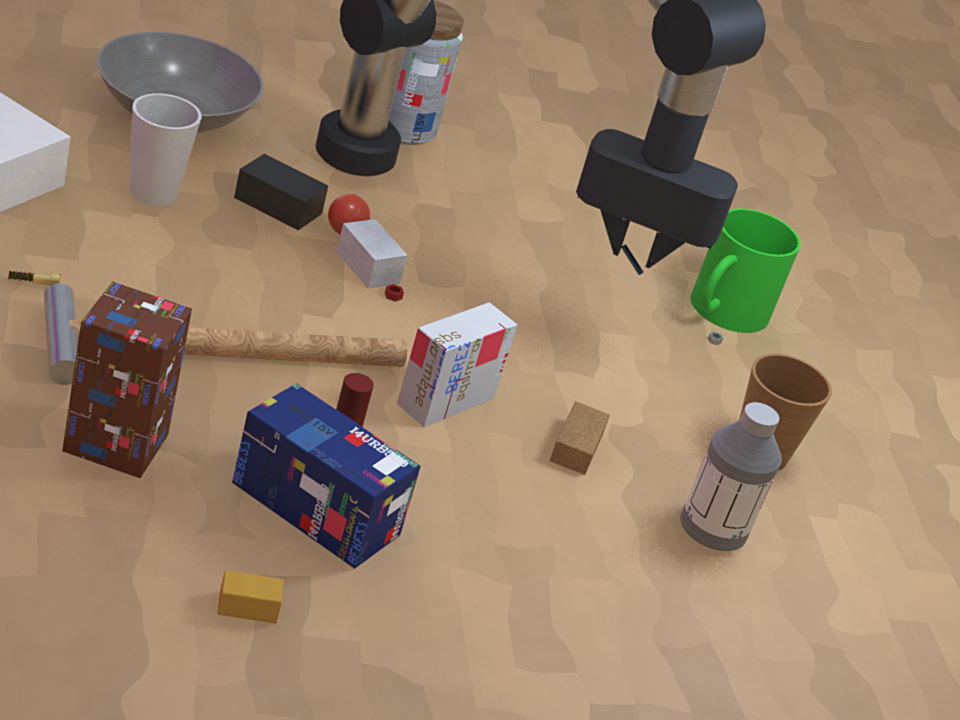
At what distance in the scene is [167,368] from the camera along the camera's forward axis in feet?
4.688

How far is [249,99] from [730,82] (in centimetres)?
70.5

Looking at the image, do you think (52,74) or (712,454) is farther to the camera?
(52,74)

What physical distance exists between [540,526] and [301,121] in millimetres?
654

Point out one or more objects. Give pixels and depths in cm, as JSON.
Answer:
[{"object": "nut", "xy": [394, 292], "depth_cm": 175.8}, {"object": "hammer", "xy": [220, 342], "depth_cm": 160.6}]

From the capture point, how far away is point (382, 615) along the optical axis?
55.57 inches

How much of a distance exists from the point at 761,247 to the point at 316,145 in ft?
1.588

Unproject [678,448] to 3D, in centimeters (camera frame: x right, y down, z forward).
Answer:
(18.3, 8.2, 168.2)

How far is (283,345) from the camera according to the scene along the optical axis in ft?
5.328

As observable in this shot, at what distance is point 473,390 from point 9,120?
1.720 feet

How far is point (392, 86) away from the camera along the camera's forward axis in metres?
1.899

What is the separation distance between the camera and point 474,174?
6.551 ft

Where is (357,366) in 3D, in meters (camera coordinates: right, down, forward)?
(-0.112, 0.006, 1.662)

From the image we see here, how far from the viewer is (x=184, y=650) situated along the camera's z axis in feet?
4.369

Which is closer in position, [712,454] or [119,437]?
[119,437]

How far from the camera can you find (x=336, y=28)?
219.8 centimetres

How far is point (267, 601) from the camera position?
1.362 meters

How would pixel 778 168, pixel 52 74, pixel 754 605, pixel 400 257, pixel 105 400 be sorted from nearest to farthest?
1. pixel 105 400
2. pixel 754 605
3. pixel 400 257
4. pixel 52 74
5. pixel 778 168
